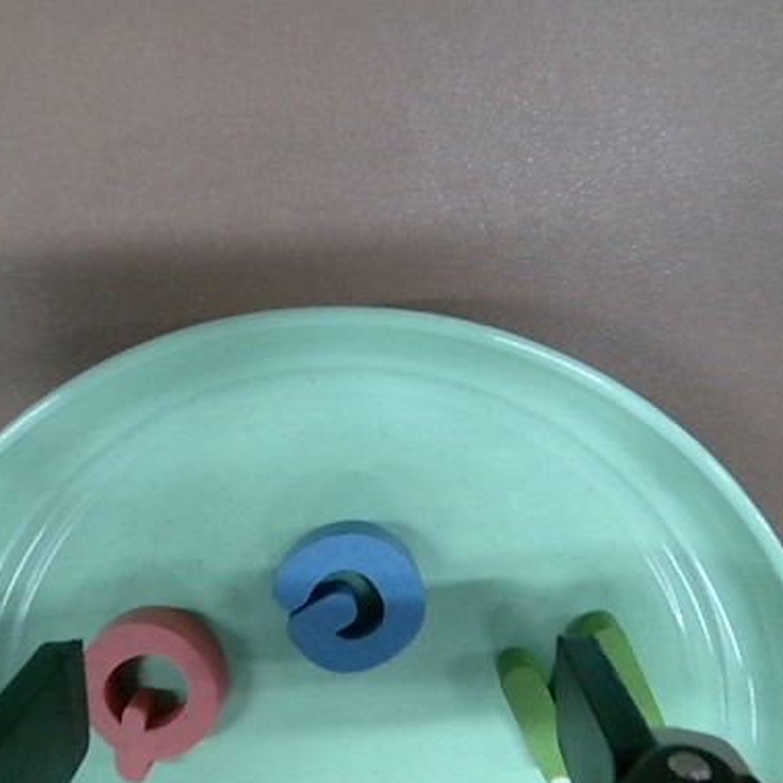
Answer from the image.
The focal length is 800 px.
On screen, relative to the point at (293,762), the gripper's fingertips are higher.
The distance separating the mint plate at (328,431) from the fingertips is 2 inches.
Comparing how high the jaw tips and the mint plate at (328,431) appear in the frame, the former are lower.
